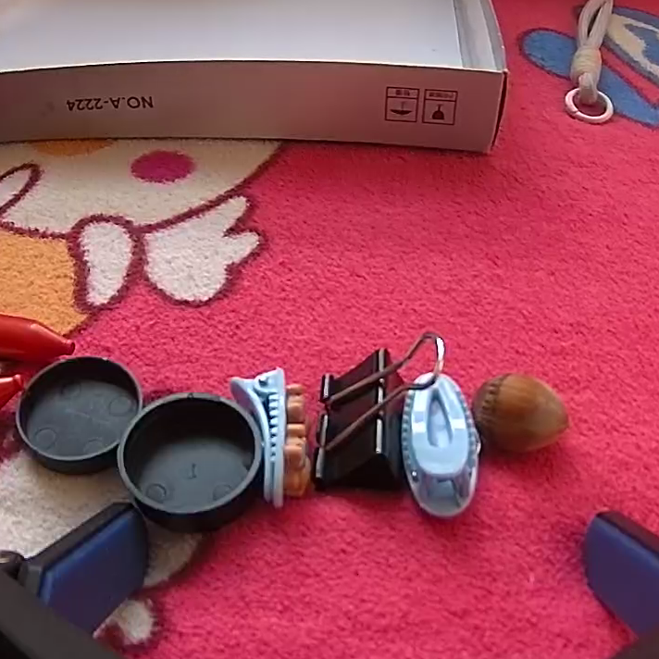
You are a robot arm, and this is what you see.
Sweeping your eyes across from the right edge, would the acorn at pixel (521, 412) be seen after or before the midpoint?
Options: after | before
before
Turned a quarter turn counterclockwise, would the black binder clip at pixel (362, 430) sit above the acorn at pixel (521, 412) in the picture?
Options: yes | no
no
